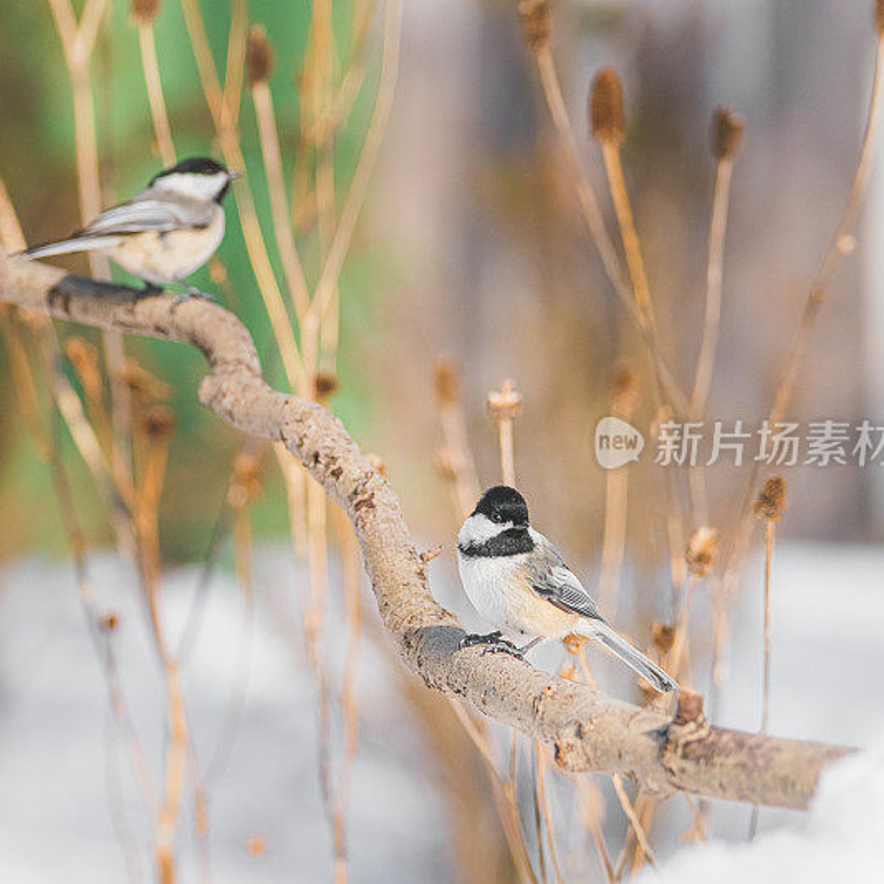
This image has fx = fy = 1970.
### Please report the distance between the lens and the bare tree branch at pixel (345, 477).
around 0.916 m

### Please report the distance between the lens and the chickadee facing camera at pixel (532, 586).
around 0.836 m

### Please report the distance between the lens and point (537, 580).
around 0.837 m

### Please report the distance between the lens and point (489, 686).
around 0.794 m

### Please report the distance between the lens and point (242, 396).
around 1.020 m

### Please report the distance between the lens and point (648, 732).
around 0.749 m

